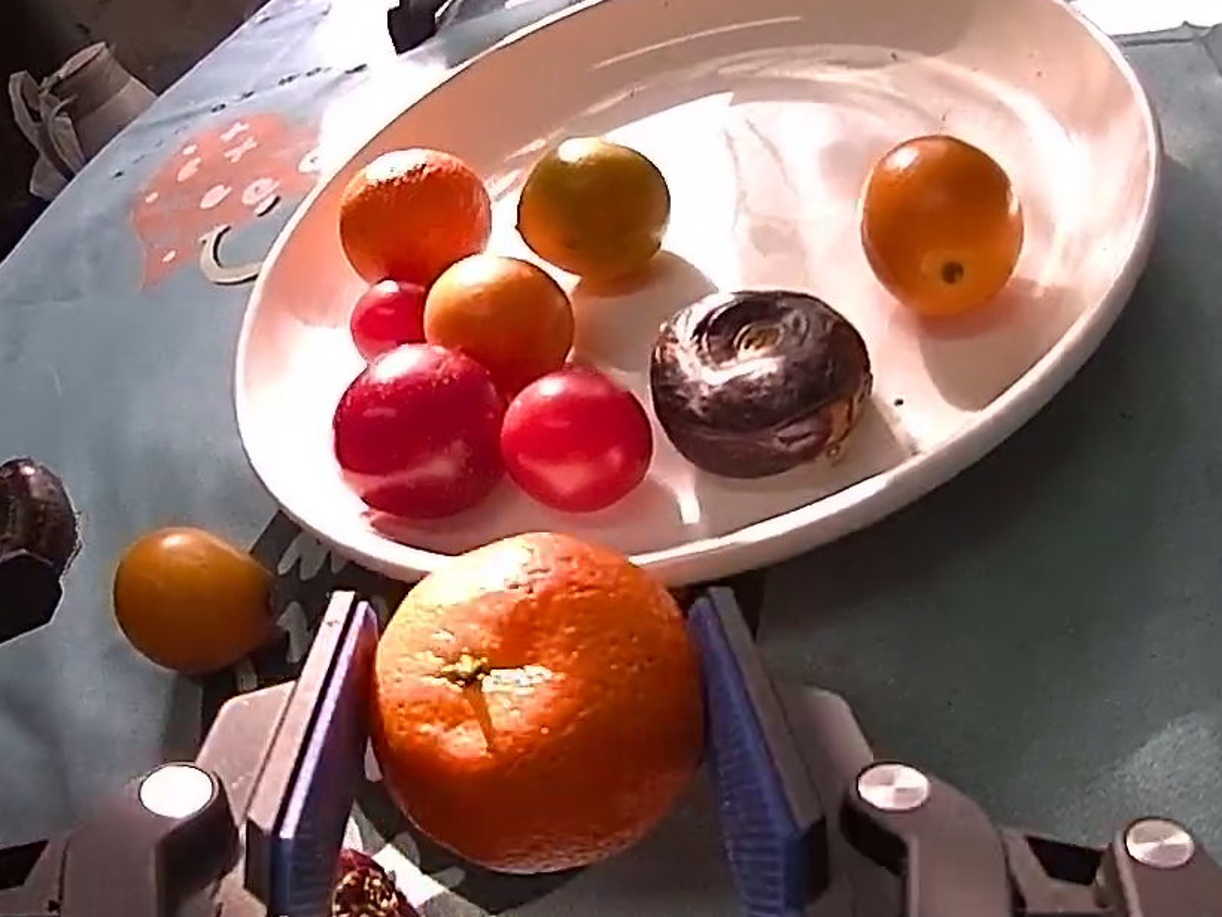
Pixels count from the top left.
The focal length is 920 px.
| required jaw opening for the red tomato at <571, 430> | 3 centimeters |
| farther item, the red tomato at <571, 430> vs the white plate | The white plate |
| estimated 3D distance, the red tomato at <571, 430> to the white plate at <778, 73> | 18 centimeters |
